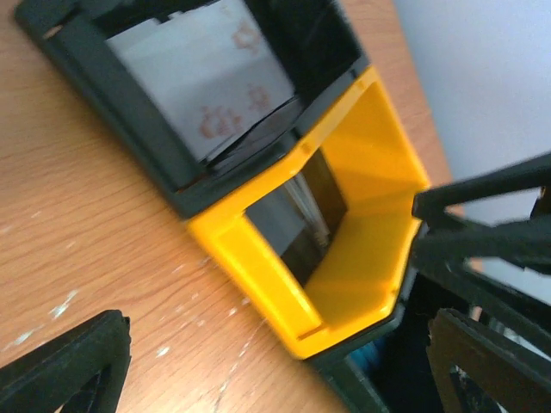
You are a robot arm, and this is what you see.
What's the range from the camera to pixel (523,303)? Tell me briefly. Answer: 132 mm.
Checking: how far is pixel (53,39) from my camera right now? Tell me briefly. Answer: 148 mm.
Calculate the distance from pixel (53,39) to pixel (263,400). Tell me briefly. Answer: Around 240 mm, point to point.
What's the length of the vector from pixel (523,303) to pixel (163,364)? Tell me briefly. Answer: About 178 mm apart.
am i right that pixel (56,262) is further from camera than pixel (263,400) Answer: No.
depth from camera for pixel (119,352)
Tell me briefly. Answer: Looks like 90 mm.
